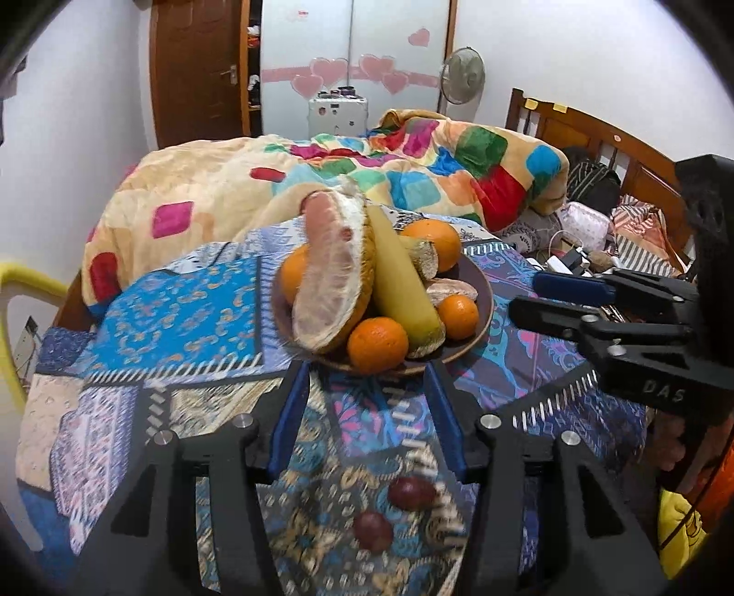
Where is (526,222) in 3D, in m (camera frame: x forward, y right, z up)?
(0.651, 0.423, 0.195)

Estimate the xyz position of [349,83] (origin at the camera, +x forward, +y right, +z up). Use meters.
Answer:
(1.577, -0.129, 1.502)

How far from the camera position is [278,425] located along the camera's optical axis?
7.5 centimetres

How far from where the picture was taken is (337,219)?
175mm

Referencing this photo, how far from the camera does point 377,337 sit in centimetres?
16.1

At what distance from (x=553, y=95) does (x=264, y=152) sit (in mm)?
1467

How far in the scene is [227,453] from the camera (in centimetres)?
5.9

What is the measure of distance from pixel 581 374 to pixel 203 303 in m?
0.359

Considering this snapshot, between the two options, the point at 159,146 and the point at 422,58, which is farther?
the point at 159,146

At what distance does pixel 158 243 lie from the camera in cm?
41.4

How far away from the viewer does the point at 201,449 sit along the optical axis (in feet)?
0.195

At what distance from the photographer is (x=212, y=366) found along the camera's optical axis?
193 mm

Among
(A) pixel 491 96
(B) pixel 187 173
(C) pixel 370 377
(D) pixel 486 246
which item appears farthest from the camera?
(A) pixel 491 96

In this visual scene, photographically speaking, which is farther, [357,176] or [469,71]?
[469,71]

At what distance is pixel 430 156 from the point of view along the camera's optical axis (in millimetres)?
764

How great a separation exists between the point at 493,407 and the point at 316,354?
129 millimetres

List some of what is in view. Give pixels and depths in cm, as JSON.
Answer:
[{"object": "bunched colourful blanket", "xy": [413, 165], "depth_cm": 65.9}, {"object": "brown plate", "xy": [482, 293], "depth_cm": 23.9}, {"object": "patterned cloth", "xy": [192, 312], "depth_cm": 23.4}, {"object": "big pomelo wedge", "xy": [328, 293], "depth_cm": 17.1}]

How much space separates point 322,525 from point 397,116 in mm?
1179
